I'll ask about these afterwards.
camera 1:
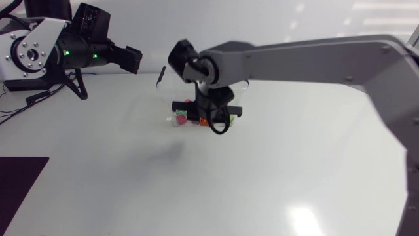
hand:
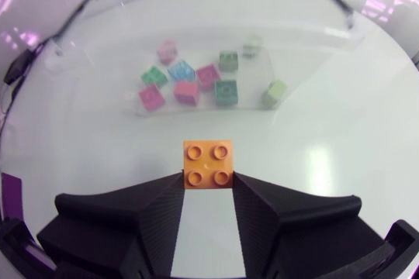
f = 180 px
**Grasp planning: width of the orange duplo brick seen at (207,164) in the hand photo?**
2.9 centimeters

